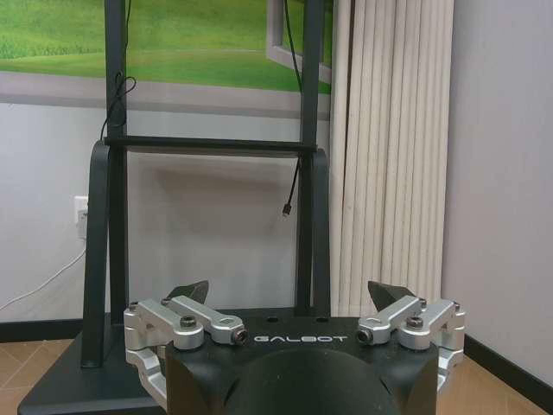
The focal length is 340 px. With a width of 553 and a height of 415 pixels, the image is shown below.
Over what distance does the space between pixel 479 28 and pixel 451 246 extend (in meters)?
0.643

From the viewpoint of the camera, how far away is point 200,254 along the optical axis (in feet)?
3.510

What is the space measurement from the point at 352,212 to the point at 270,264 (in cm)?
31.9

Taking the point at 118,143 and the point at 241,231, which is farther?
the point at 241,231

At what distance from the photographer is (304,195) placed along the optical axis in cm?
97.8

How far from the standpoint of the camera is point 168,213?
3.404ft

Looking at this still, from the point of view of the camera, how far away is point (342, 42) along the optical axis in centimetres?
96.2

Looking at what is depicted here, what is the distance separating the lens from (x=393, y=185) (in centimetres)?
102.0

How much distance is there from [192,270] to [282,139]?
503mm

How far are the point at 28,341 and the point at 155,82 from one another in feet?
2.788

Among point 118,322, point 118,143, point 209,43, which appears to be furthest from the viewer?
point 209,43

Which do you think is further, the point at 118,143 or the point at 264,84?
the point at 264,84

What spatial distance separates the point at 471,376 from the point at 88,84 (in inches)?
52.57

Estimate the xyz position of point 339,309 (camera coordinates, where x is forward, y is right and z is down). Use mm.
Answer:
(1012, 198, 296)

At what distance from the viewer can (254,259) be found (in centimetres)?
110.4

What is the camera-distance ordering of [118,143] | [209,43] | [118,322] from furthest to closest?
1. [209,43]
2. [118,322]
3. [118,143]

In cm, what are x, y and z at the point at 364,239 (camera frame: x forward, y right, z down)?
(101.2, 27.2, 8.9)

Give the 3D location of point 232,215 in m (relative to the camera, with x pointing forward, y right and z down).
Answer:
(1.075, -0.127, 0.018)

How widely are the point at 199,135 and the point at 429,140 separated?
0.702m

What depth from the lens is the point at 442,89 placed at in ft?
3.332

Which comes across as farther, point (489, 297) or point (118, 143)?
point (489, 297)

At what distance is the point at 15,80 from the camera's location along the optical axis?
0.921 metres

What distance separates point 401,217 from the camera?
3.385ft
